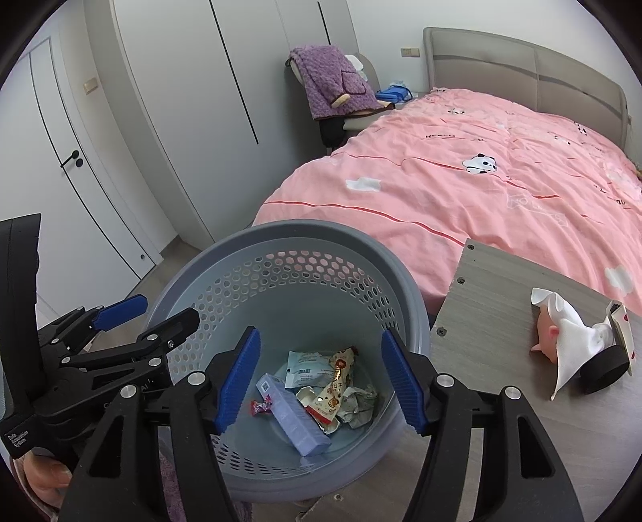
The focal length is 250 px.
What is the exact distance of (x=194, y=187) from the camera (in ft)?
3.382

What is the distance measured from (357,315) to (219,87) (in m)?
1.257

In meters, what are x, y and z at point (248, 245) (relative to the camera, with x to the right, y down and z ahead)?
(-0.084, -0.027, 0.277)

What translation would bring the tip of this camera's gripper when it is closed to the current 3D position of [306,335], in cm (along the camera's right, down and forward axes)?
(-2.5, 6.9, 25.5)

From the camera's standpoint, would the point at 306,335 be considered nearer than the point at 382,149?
Yes

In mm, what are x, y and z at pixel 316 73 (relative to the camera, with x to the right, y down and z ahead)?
(-25, -1015, 983)

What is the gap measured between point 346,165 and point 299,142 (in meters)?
1.118

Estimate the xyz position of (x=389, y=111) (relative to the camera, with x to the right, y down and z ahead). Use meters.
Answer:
(0.407, -0.938, 1.217)

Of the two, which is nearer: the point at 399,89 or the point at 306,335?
the point at 306,335

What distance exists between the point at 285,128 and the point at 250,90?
35.3cm

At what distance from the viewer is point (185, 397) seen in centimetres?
6.3

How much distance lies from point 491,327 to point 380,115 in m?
1.381

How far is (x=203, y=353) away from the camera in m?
0.270

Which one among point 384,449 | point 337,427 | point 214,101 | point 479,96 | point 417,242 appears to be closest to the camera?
point 384,449

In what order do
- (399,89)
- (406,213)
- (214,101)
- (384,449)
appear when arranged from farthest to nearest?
(399,89), (214,101), (406,213), (384,449)

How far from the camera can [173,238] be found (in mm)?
1538

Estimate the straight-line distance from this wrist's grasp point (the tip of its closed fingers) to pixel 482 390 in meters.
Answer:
0.126

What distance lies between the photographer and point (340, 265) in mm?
267

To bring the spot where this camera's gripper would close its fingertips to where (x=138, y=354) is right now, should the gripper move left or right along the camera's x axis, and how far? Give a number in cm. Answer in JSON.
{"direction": "left", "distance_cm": 10.0}

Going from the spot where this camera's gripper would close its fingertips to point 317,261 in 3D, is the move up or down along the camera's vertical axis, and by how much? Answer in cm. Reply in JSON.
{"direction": "up", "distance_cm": 4.5}

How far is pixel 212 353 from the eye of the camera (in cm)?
28.4

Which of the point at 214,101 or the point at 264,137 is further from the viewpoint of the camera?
the point at 264,137

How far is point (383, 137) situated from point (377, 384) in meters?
0.679

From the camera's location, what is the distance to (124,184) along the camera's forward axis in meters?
1.106

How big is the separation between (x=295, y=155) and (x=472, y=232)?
1.402 meters

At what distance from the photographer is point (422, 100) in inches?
43.81

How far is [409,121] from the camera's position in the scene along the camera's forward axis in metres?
0.769
